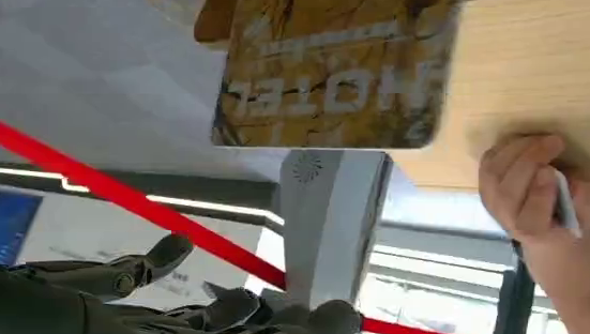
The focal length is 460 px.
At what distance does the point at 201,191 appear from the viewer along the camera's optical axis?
11.538ft

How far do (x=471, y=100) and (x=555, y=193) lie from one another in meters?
0.089

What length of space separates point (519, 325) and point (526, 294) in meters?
0.216

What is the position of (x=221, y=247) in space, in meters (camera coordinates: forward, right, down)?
(1.024, -0.168, 0.183)

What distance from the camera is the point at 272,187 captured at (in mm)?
3275

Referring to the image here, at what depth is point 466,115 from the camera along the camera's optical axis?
1.298 feet

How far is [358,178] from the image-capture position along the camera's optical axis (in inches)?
53.78

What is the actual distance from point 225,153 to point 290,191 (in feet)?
5.633

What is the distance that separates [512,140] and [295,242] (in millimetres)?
885

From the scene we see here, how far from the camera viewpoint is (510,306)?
3.223 m

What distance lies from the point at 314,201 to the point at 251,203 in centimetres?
205.2

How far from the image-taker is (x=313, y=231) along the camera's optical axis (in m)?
1.224

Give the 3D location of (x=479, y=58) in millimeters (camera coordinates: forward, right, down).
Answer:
(319, 116, -69)

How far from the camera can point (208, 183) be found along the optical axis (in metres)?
3.517

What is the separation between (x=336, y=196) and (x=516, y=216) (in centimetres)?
89.7

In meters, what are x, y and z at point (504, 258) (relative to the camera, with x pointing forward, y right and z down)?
(3.229, 1.372, 0.614)

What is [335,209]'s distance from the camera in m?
1.265

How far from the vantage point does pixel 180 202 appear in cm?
354.1
